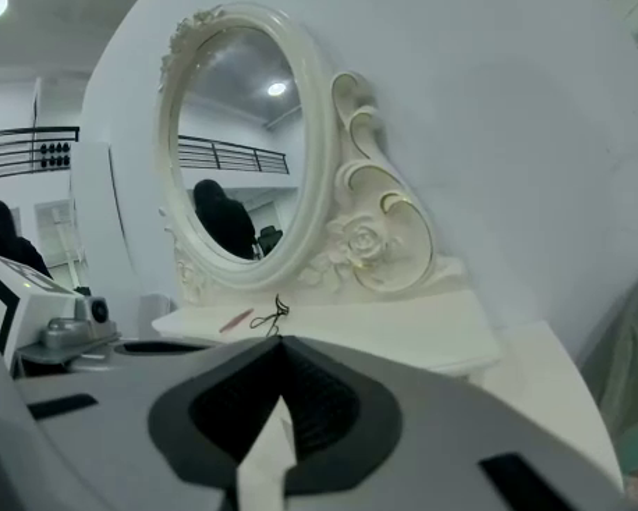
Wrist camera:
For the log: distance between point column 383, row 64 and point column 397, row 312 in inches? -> approximately 13.7 inches
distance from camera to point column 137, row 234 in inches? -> approximately 31.3 inches
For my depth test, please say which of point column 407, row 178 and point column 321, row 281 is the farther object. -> point column 321, row 281
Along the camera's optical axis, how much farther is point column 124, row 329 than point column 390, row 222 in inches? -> approximately 23.3 inches
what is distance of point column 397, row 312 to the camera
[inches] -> approximately 10.8 inches
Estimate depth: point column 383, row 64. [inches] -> approximately 9.1 inches
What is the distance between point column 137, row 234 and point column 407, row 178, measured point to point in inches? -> approximately 44.6 inches
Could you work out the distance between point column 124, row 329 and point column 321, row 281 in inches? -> approximately 49.4 inches
